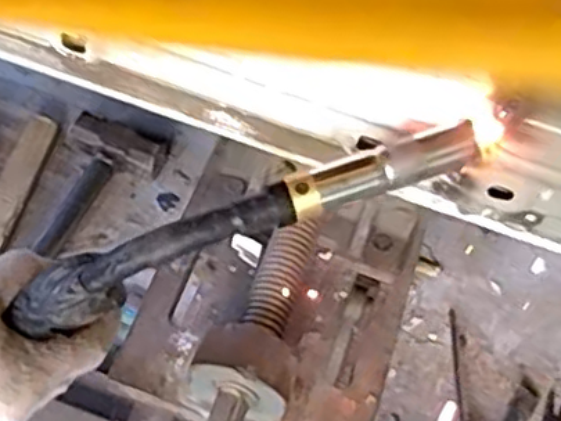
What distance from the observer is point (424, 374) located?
0.828 m

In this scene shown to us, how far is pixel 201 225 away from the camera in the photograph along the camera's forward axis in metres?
0.396

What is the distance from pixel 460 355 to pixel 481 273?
10.5cm

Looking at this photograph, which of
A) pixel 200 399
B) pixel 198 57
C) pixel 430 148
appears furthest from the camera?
pixel 200 399

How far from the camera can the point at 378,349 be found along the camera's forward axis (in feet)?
1.856

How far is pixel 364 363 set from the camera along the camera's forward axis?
0.560 meters

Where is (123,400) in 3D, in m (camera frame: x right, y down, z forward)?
(-0.141, 0.171, 0.729)

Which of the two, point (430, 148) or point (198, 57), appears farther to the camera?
point (198, 57)

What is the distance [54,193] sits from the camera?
0.871 meters

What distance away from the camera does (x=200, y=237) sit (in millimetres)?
396

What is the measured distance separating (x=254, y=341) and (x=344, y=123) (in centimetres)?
13.4

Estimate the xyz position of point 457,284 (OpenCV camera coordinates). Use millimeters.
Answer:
(184, 78, 890)

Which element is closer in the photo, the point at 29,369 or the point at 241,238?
the point at 29,369

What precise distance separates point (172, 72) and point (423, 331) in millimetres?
476

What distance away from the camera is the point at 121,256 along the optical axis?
1.316ft

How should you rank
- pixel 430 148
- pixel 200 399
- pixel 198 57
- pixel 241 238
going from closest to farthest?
pixel 430 148 → pixel 198 57 → pixel 200 399 → pixel 241 238

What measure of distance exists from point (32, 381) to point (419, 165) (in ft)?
0.746

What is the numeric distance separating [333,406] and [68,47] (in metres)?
0.280

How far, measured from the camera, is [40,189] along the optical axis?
0.872 m

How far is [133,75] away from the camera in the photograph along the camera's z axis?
0.494m

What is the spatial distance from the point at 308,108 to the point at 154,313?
0.615 feet

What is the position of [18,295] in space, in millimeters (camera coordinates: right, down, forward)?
(-142, 46, 436)

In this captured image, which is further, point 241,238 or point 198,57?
point 241,238
